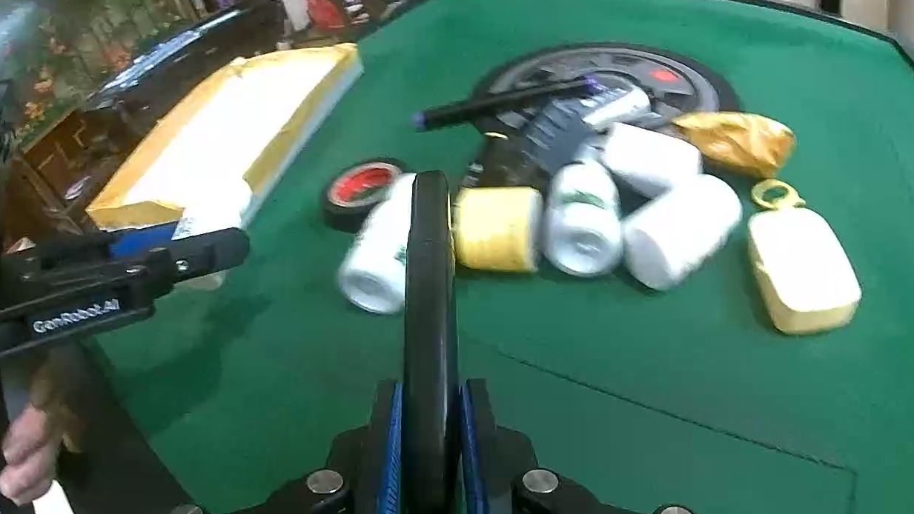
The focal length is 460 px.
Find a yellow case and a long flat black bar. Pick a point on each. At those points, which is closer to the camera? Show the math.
Yellow case: at (803, 268), depth ≈ 17.0 cm
Long flat black bar: at (430, 290), depth ≈ 12.7 cm
Depths: 12.7 < 17.0
Closer: long flat black bar
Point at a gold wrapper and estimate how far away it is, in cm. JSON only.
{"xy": [736, 142], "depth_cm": 21.0}
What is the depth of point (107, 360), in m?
0.293
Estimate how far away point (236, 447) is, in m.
0.219
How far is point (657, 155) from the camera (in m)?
0.227
